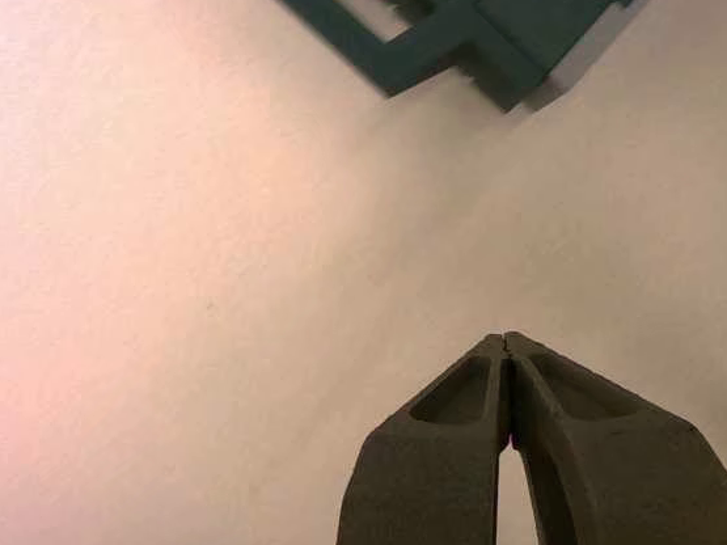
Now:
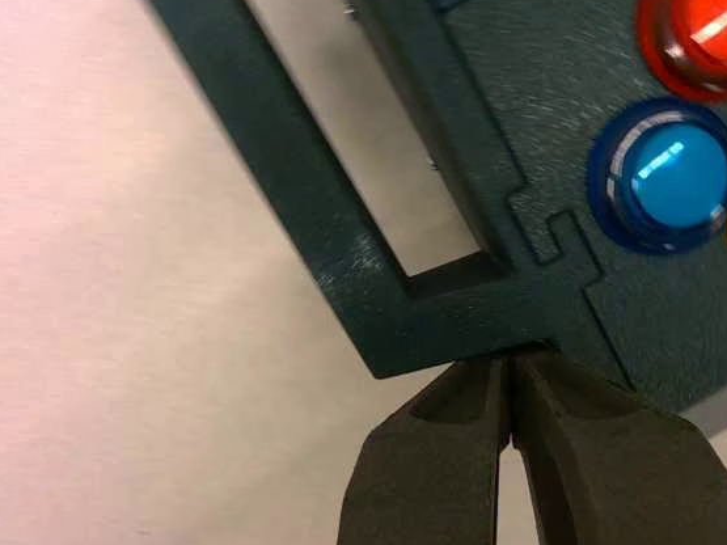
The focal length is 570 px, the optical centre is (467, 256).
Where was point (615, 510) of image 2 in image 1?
on the gripper
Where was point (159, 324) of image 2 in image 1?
[167, 163]
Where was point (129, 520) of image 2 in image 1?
[181, 305]
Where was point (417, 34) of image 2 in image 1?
out of view
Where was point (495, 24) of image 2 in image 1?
out of view
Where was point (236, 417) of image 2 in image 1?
[232, 217]
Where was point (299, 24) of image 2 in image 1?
out of view
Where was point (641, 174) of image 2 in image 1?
out of view
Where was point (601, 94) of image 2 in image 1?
out of view
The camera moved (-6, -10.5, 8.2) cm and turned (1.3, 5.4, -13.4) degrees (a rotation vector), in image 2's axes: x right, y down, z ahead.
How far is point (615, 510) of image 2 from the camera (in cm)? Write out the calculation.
In image 1: it moves with the camera, so can't triangulate
Estimated depth ≈ 7.0 cm
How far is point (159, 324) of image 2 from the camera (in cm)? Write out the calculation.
In image 1: (167, 163)
Lens distortion: small
Corrected for the turn = (167, 163) rotated by (-1.3, -5.4, 13.4) degrees = (127, 95)
Parallax in y = 95 − 324 = -229 px
Pixels from centre = 95 − 256 = -161 px
Depth = (focal length × move down − pixels from centre × move ahead) / parallax = (570 × (-10.5) − (-161) × 8.2) / (-229) = (-5985 − (-1320.2)) / (-229) = -4664.8 / (-229) = 20.4 cm
